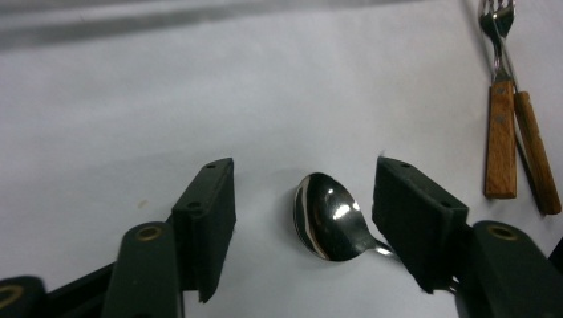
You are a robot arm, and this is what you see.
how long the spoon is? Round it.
~4 cm

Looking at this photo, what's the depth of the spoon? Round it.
~12 cm

